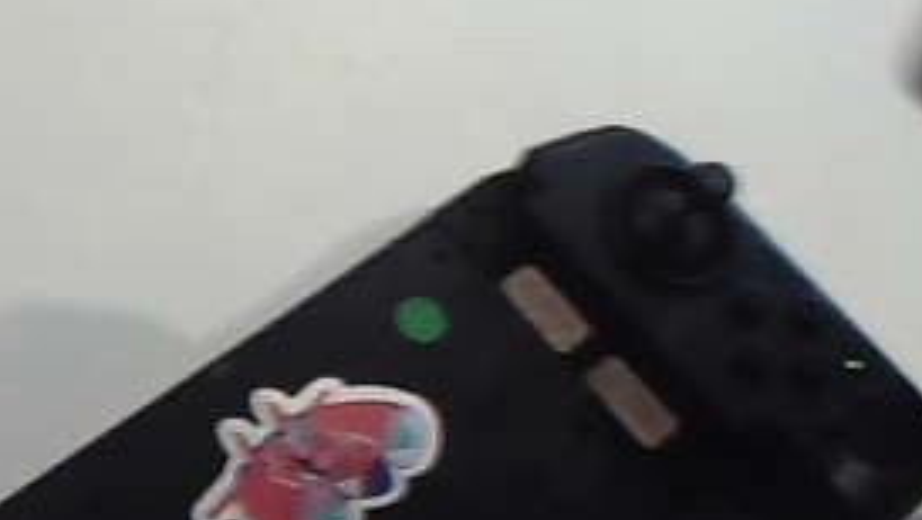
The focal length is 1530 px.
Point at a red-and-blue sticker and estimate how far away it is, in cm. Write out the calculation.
Location: (322, 457)
Endpoints: (216, 437), (403, 497)
Apparent span = √((403 - 216)² + (497 - 437)²) = 196 px
Physical span ≈ 3.7 cm
Distance = focal length · physical span / apparent span = 1530 · 3.7 / 196 = 28.9 cm
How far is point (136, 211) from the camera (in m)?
0.33
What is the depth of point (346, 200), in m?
0.35
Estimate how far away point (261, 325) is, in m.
0.33
